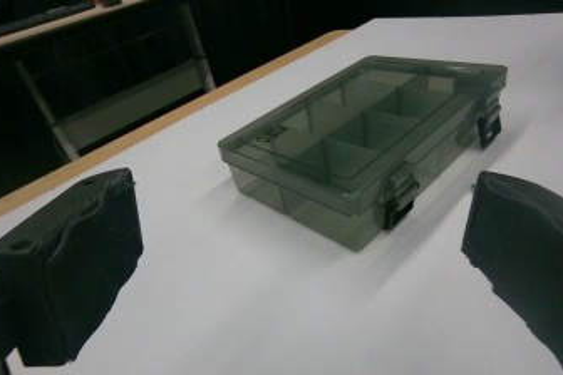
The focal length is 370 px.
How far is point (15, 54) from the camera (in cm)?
90.9
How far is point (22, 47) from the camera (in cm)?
91.4
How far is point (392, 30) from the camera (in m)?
0.597
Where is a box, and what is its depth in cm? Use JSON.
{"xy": [337, 159], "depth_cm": 25.7}
